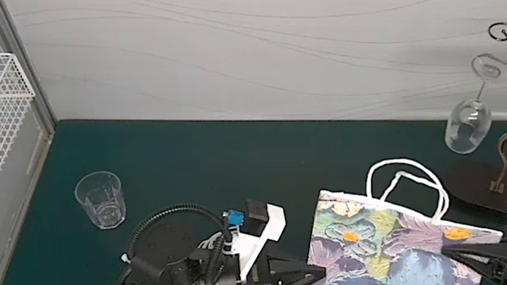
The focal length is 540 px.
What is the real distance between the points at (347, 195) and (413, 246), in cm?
10.4
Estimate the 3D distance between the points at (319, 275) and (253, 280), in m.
0.092
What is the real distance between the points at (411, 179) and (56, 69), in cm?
90.8
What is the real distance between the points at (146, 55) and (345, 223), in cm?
69.5
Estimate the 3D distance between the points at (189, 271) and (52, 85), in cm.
77.5
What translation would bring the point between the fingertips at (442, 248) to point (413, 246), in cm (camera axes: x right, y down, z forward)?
-3.2, 0.0, 1.1
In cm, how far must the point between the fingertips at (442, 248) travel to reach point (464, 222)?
4.9
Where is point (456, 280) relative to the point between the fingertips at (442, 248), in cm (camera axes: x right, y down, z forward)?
2.3, 4.3, 2.4
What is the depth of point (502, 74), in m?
0.836
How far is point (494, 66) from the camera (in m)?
0.856
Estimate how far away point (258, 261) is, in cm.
63.2
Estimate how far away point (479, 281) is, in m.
0.645
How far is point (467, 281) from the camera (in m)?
0.647
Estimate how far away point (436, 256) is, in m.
0.643
